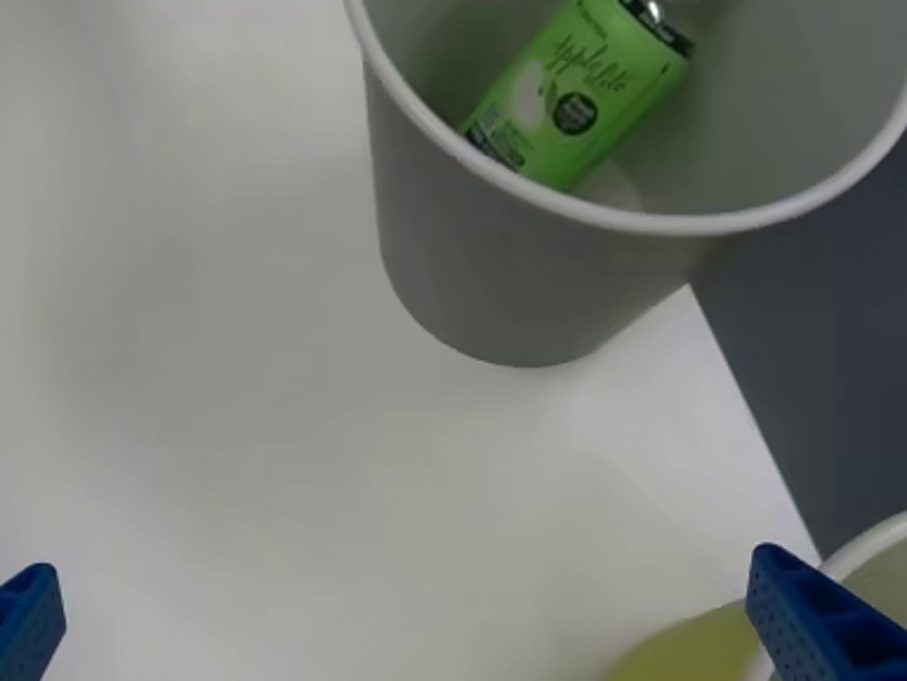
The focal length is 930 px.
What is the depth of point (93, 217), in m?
0.518
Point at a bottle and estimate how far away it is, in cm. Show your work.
Position in the image: (608, 53)
Endpoints: (563, 7), (666, 96)
Size in the image = sqrt((666 - 563)**2 + (96 - 7)**2) = 136 px
True size ~ 5.9 cm
Depth = focal length * true size / size in the image = 930 * 5.9 / 136 = 40.3 cm
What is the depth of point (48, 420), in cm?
47.6
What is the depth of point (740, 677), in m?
0.245
